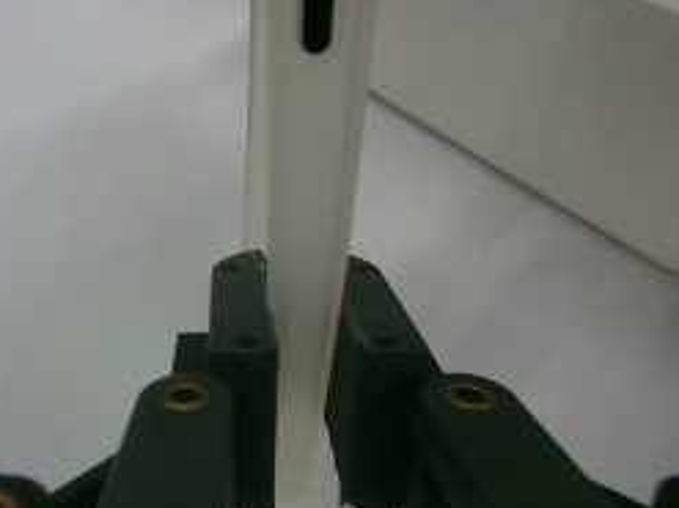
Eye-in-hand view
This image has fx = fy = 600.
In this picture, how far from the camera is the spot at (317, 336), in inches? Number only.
3.4
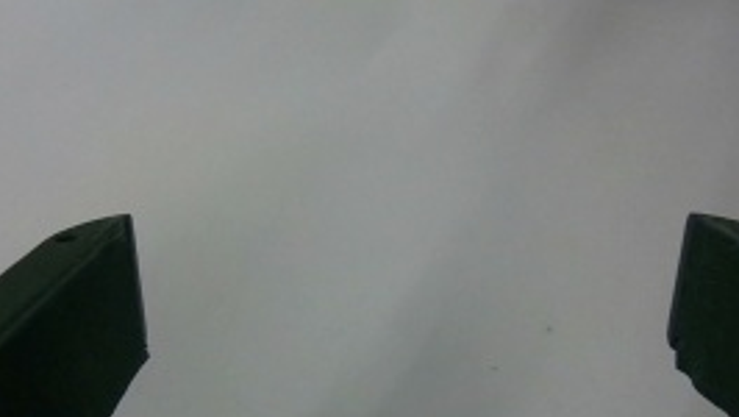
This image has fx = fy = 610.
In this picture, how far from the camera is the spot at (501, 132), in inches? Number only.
9.2
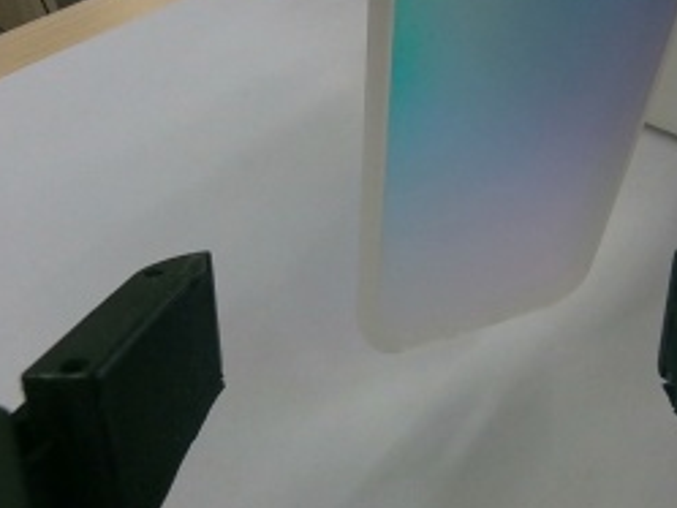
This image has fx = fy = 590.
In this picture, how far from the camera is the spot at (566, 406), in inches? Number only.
7.7
